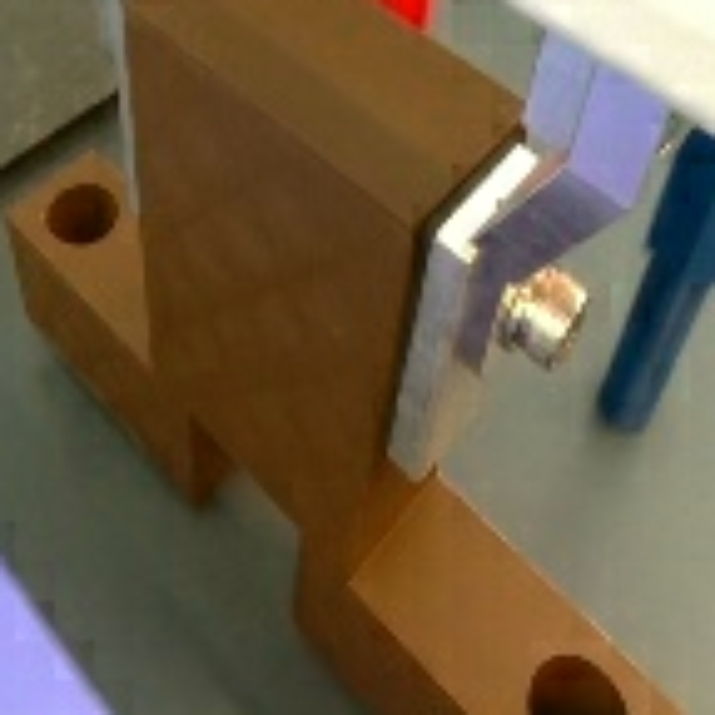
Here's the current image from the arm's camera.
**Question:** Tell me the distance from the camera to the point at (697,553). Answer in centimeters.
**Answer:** I'd estimate 21.2 cm.

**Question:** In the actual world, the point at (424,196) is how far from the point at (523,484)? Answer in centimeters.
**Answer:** My estimate is 11.3 cm.

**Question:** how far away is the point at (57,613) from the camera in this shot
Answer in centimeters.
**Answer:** Roughly 18.2 cm.

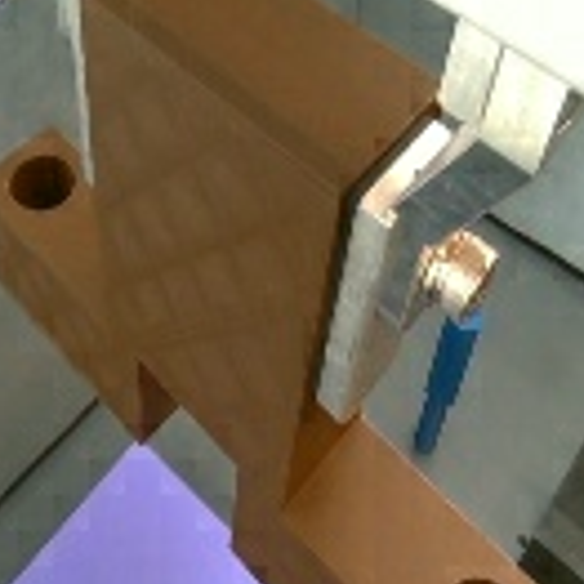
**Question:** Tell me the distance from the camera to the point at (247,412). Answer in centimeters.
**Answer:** I'd estimate 15.9 cm.

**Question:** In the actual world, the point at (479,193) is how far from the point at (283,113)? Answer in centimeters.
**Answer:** My estimate is 3.4 cm.

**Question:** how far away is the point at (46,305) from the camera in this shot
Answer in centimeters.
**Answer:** Roughly 21.3 cm.

